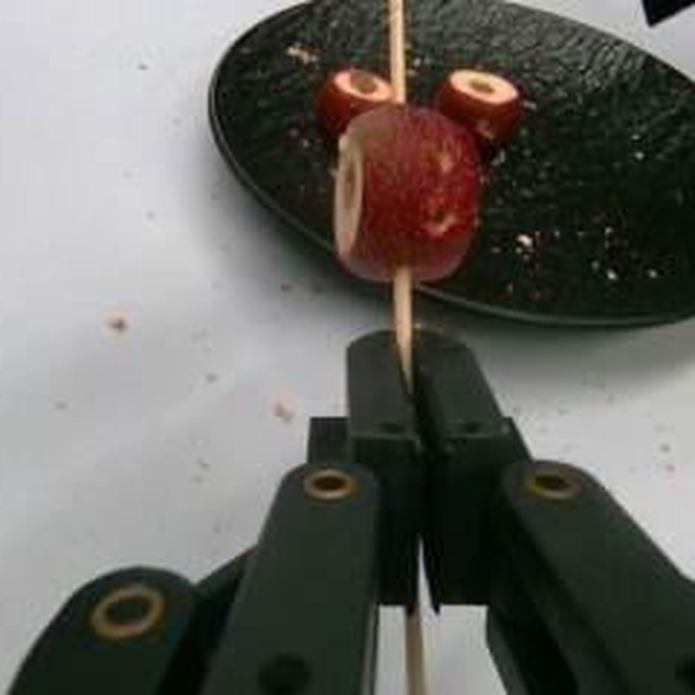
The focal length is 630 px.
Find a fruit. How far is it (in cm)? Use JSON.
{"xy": [409, 180], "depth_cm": 8.3}
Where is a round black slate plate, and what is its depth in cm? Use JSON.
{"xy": [629, 233], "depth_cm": 21.5}
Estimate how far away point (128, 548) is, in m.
0.139
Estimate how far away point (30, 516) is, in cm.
14.1
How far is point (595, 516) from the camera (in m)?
0.064
